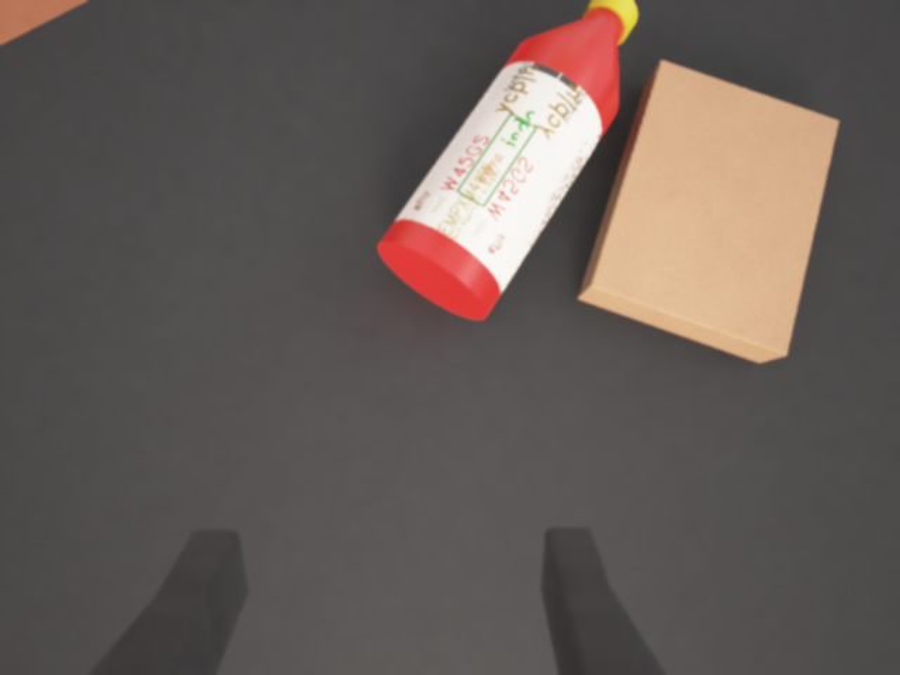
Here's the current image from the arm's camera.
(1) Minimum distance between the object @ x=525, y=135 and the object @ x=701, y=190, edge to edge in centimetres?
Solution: 1.9
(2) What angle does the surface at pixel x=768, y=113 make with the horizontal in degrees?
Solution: 0
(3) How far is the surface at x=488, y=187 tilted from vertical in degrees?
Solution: 86
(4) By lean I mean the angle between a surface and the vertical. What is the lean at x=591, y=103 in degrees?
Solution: 51
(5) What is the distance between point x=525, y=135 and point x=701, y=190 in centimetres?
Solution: 12.1
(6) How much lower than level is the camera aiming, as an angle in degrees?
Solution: 78
